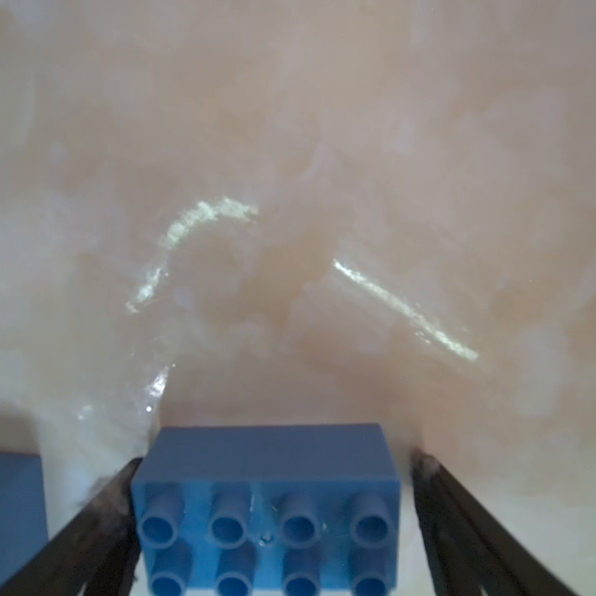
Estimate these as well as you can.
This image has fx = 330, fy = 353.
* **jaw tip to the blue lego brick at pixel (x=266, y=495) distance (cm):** 2
